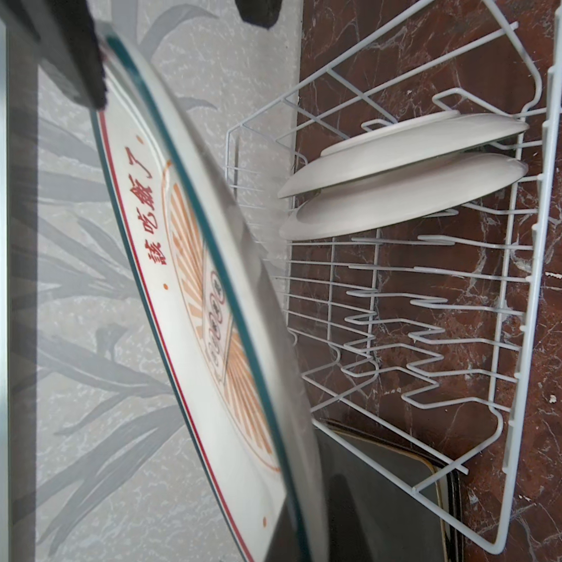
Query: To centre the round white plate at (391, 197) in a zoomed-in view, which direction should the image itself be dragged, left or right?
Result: left
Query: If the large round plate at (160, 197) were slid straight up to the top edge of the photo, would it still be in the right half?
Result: no
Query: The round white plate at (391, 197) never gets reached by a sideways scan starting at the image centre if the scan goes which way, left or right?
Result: left
